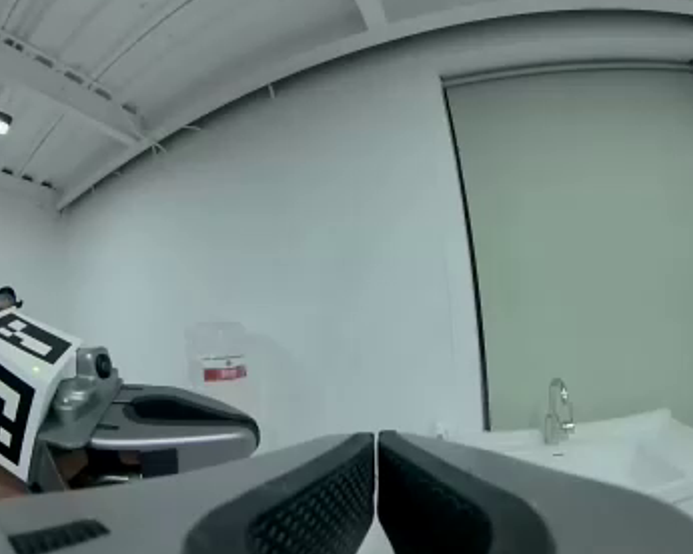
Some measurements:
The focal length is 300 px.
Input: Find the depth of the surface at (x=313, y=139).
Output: Maybe 148cm.
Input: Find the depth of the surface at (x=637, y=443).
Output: Maybe 68cm.
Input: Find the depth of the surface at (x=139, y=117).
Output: Maybe 183cm.
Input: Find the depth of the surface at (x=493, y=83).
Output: Maybe 131cm.
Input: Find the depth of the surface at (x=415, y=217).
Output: Maybe 122cm.
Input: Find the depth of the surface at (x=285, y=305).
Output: Maybe 140cm.
